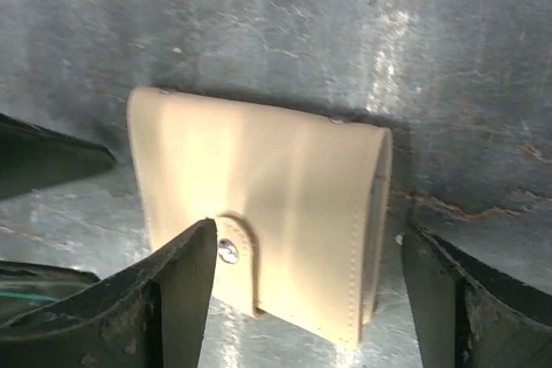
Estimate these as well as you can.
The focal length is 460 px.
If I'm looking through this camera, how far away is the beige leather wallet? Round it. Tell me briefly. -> 15 cm.
